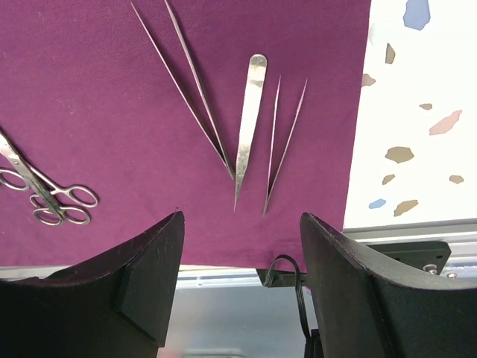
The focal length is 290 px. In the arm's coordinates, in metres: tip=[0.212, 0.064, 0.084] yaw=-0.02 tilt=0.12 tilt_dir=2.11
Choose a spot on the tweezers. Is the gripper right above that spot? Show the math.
Tweezers: at (214, 138)
Spot straight below the gripper: (249, 133)
Offset right in the picture ≈ -0.025 m
Offset up in the picture ≈ -0.006 m
Picture right, in the arm's axes = (cos(yaw), sin(yaw)) = (cos(-0.02), sin(-0.02)) = (1.000, -0.020)
Picture up, in the arm's axes = (-sin(yaw), cos(yaw)) = (0.020, 1.000)
Move = offset right × picture right + offset up × picture up = -0.025 × (1.000, -0.020) + (-0.006) × (0.020, 1.000) = (-0.025, -0.005) m
Goal = tip + move = (0.212, 0.064) + (-0.025, -0.005) = (0.187, 0.059) m
Length of the move = √((-0.025)² + (-0.005)²) = 0.025 m
Lined up (within 0.02 m)? 0.025 ≥ 0.02, so no
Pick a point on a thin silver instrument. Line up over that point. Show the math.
Thin silver instrument: at (257, 65)
Spot straight below the gripper: (249, 133)
Offset right in the picture ≈ 0.004 m
Offset up in the picture ≈ 0.047 m
Picture right, in the arm's axes = (cos(yaw), sin(yaw)) = (cos(-0.02), sin(-0.02)) = (1.000, -0.020)
Picture up, in the arm's axes = (-sin(yaw), cos(yaw)) = (0.020, 1.000)
Move = offset right × picture right + offset up × picture up = 0.004 × (1.000, -0.020) + 0.047 × (0.020, 1.000) = (0.005, 0.047) m
Goal = tip + move = (0.212, 0.064) + (0.005, 0.047) = (0.217, 0.111) m
Length of the move = √(0.005² + 0.047²) = 0.047 m
Lined up before the move (within 0.02 m)? 0.047 ≥ 0.02, so no
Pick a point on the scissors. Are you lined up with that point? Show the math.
Scissors: at (50, 212)
Spot straight below the gripper: (249, 133)
Offset right in the picture ≈ -0.198 m
Offset up in the picture ≈ -0.103 m
Picture right, in the arm's axes = (cos(yaw), sin(yaw)) = (cos(-0.02), sin(-0.02)) = (1.000, -0.020)
Picture up, in the arm's axes = (-sin(yaw), cos(yaw)) = (0.020, 1.000)
Move = offset right × picture right + offset up × picture up = -0.198 × (1.000, -0.020) + (-0.103) × (0.020, 1.000) = (-0.200, -0.099) m
Goal = tip + move = (0.212, 0.064) + (-0.200, -0.099) = (0.012, -0.035) m
Length of the move = √((-0.200)² + (-0.099)²) = 0.223 m
Lined up (within 0.02 m)? 0.223 ≥ 0.02, so no
